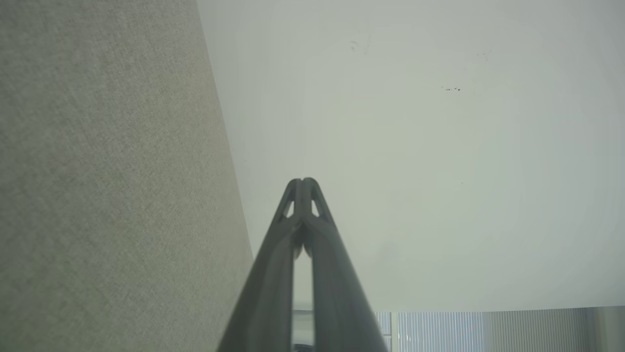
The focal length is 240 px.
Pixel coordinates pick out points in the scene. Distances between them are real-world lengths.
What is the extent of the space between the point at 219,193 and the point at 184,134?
0.119 m

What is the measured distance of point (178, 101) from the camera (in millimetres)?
247

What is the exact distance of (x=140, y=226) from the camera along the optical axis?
19.2 centimetres

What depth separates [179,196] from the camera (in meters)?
0.246

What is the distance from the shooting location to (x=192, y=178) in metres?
0.273

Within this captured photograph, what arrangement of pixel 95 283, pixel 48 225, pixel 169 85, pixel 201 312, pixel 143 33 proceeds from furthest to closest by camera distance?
1. pixel 201 312
2. pixel 169 85
3. pixel 143 33
4. pixel 95 283
5. pixel 48 225

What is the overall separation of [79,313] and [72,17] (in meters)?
0.181

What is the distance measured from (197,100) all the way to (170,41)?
0.070 m

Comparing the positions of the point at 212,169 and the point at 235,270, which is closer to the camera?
the point at 212,169

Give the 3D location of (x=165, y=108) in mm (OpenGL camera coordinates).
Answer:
(-138, 55, -224)

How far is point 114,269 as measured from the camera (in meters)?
0.166

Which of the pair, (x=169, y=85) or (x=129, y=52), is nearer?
(x=129, y=52)

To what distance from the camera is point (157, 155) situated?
21.4 cm

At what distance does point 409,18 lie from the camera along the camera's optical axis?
1.421ft

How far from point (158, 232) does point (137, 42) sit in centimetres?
16.2

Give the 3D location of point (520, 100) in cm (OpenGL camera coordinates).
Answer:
(45.9, 14.6, -50.6)

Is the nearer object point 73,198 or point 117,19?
point 73,198

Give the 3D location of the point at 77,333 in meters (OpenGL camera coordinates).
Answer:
(-0.147, -0.105, -0.138)

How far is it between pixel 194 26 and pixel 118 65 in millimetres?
148

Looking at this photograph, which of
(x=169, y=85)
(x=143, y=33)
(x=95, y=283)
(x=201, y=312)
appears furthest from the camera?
(x=201, y=312)

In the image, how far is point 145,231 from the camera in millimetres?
198

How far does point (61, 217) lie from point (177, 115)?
0.141 metres

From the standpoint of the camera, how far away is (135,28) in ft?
0.603
